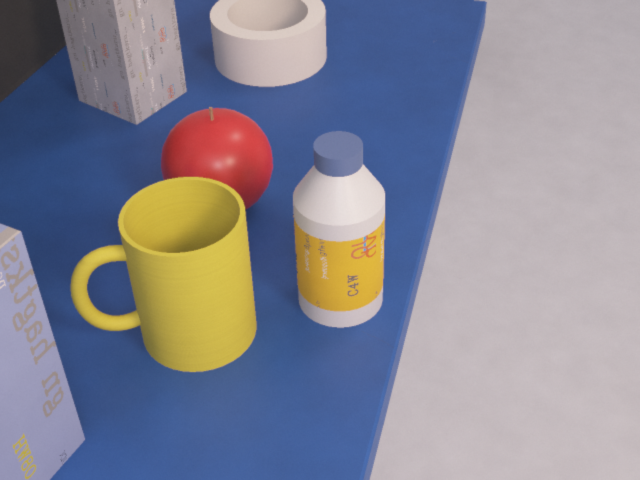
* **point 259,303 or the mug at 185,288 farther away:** Point 259,303.
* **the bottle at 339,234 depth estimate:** 0.566m.
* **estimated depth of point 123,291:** 0.651m.
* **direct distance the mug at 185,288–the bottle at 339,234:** 0.099m.
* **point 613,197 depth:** 2.061m.
